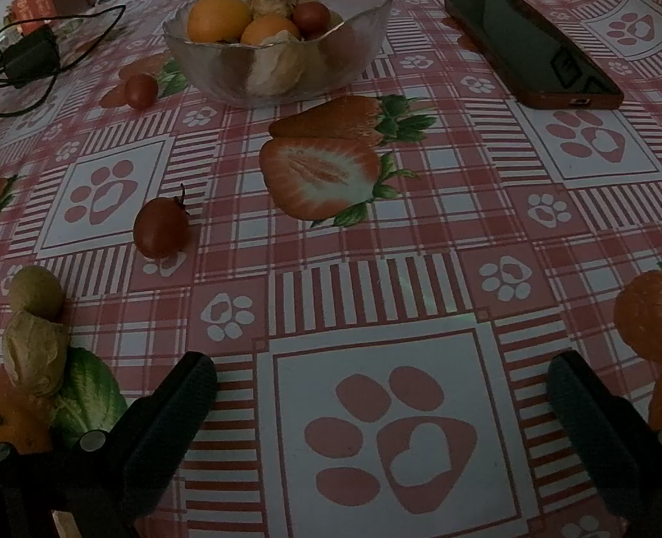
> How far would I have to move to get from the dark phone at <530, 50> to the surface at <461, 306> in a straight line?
Approximately 18.4cm
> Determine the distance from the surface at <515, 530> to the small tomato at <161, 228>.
Approximately 15.0cm
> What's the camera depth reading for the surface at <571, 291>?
Approximately 11.8cm
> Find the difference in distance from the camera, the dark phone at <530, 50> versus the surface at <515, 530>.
Approximately 11.1cm
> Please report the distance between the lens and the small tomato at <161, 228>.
Approximately 13.3cm
